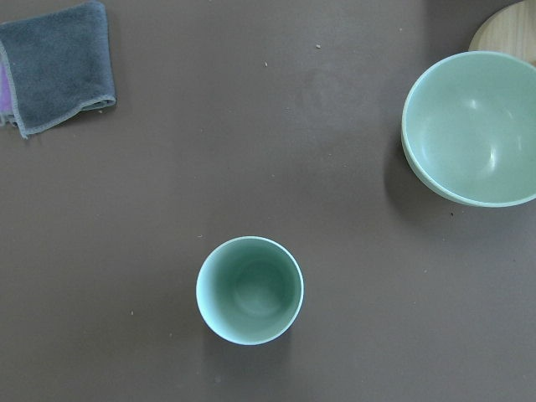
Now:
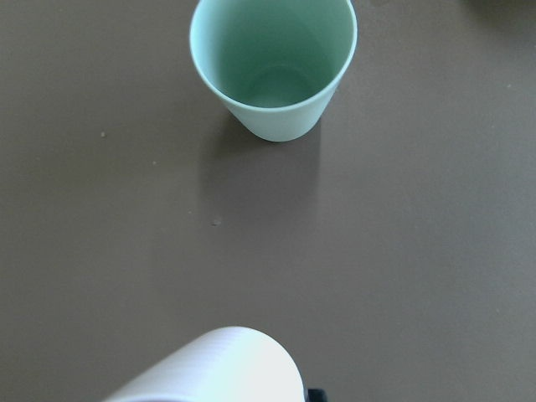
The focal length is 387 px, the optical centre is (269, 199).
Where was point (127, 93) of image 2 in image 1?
[149, 279]
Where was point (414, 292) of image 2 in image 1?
out of view
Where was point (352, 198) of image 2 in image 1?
[314, 359]
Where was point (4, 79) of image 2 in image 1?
[57, 270]
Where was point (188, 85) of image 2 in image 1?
[193, 272]
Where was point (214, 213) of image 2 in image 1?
[215, 373]
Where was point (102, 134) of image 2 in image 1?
[131, 312]
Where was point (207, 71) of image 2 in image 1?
[206, 305]
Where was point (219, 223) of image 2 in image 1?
[218, 380]
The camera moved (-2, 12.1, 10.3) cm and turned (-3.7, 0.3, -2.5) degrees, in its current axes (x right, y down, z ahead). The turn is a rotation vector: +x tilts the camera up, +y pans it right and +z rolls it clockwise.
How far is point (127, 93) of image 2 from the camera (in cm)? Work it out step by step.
Same point in image 1: (149, 279)
Lens distortion: small
Corrected for the turn = (149, 279) rotated by (3.7, -0.3, 2.5) degrees = (145, 248)
Parallax in y = 248 - 93 = 155 px
Pixels from centre = 248 - 199 = 49 px
Depth = (focal length × move down - pixels from centre × move ahead) / parallax = (387 × 12.1 - 49 × 10.3) / 155 = (4682.7 - 504.7) / 155 = 4178 / 155 = 27.0 cm
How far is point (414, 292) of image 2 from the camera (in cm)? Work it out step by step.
Same point in image 1: out of view, so can't triangulate
Depth by eye ≈ 23.8 cm
